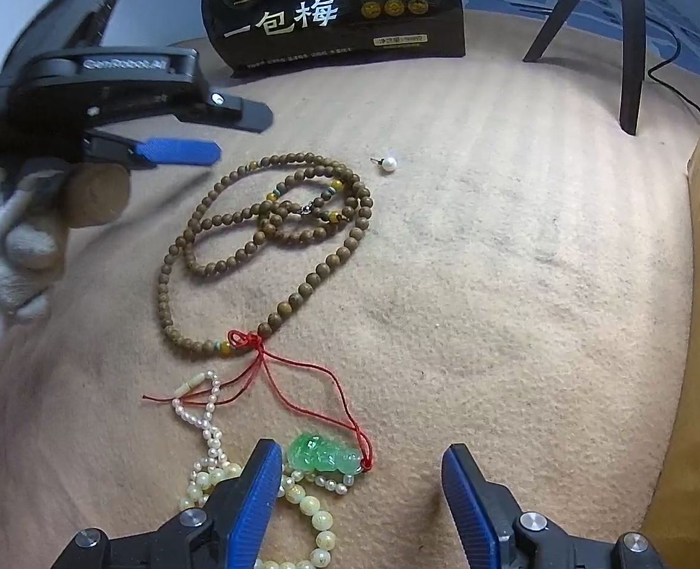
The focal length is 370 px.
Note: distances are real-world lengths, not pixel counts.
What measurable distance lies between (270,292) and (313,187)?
7.2 cm

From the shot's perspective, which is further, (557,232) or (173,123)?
(173,123)

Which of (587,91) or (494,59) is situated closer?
(587,91)

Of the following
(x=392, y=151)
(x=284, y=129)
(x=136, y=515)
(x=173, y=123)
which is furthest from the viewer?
(x=173, y=123)

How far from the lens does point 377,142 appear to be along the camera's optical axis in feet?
0.737

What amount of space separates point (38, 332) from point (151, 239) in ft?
0.447

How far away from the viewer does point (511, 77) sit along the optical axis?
0.822 ft

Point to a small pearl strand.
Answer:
(207, 432)

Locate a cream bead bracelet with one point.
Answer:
[306, 529]

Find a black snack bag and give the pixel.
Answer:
(336, 5)

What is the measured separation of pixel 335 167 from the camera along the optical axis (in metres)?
0.216

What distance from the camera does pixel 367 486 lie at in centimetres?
12.3

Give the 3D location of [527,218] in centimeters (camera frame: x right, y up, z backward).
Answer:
(8.8, 3.6, -17.0)

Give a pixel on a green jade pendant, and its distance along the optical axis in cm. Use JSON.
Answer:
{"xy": [324, 453], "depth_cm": 12.8}

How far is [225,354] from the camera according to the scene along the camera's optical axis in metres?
0.167

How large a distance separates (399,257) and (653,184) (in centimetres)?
17.5

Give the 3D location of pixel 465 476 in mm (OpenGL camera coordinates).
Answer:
(32, -51, -87)

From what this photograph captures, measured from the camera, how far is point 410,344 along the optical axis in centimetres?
14.9

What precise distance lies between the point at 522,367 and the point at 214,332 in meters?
0.143

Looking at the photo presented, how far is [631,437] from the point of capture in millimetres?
106

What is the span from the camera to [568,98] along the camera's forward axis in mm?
227
